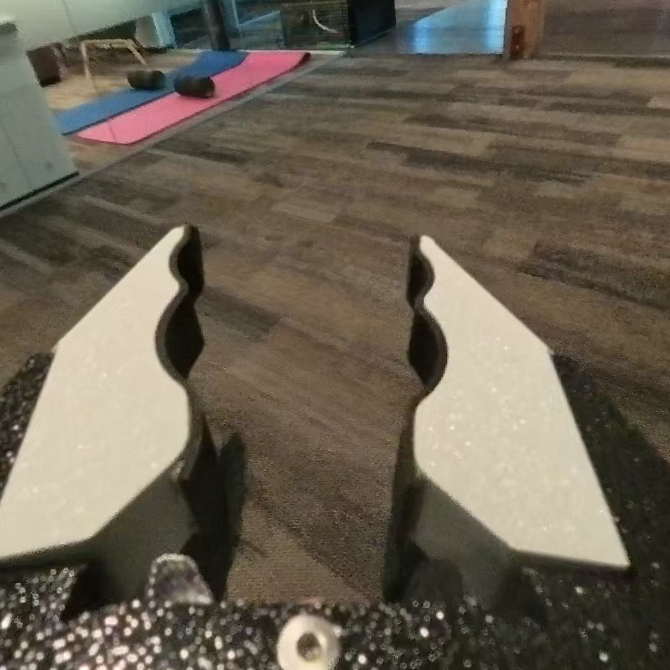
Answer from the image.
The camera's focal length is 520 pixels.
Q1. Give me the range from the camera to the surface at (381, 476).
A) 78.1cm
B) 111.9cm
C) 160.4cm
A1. B

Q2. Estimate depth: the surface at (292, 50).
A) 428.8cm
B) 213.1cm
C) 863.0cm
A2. A

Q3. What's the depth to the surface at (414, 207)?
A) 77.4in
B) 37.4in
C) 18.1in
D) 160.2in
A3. A

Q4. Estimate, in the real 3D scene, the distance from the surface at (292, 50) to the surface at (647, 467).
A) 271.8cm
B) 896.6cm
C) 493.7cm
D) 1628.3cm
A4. C

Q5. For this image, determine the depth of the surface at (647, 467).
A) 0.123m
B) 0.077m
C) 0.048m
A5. B

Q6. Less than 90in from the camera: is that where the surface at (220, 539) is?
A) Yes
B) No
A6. A

